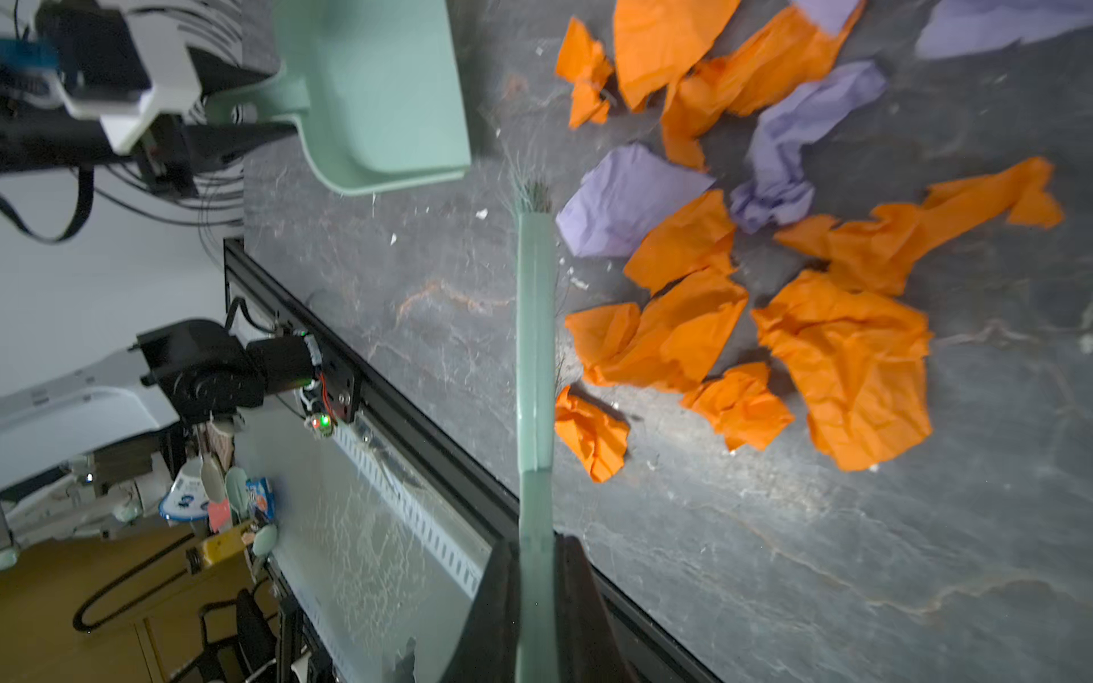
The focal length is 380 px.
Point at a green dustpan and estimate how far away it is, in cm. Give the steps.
Pixel: (366, 83)
Opposite edges: (210, 97), (461, 97)
Span in the image = 461 − 210 = 251 px
True span ≈ 17.3 cm
Distance from the camera = focal length × true span ÷ span in the image = 380 × 17.3 ÷ 251 = 26.2 cm
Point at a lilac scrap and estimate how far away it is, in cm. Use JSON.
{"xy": [635, 188], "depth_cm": 21.9}
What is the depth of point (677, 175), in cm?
20.8
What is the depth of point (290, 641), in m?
0.677
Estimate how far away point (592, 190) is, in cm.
22.9
